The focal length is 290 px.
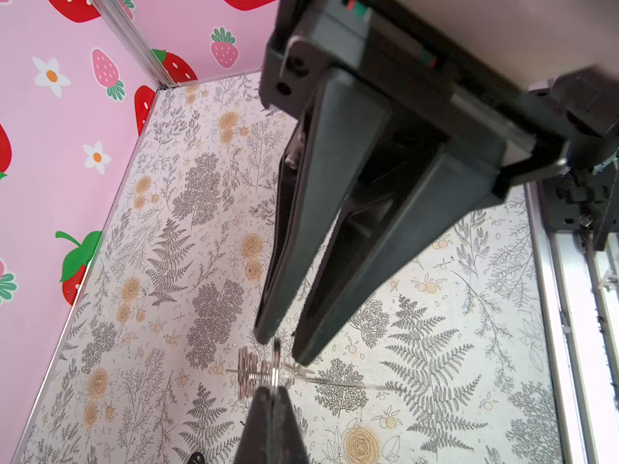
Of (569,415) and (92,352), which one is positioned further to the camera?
(92,352)

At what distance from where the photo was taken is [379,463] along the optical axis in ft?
1.051

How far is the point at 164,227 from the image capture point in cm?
51.3

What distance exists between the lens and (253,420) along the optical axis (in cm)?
7.4

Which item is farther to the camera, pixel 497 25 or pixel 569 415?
pixel 569 415

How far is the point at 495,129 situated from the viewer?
98 millimetres

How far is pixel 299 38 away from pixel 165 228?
20.22 inches

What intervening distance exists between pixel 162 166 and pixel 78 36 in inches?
11.19

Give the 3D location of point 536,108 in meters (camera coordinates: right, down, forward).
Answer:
(0.068, -0.035, 0.098)

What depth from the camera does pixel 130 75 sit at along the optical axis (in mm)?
638

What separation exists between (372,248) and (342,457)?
1.097ft

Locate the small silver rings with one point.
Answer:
(257, 369)

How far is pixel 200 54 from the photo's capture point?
2.185 feet

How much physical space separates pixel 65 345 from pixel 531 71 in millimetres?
668

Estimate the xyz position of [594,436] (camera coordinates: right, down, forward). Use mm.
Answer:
(264, 179, 302)

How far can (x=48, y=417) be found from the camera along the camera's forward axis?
1.353 ft

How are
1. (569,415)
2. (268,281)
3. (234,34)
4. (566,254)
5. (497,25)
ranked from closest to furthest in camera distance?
1. (497,25)
2. (268,281)
3. (569,415)
4. (566,254)
5. (234,34)

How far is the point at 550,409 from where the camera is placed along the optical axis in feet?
1.037
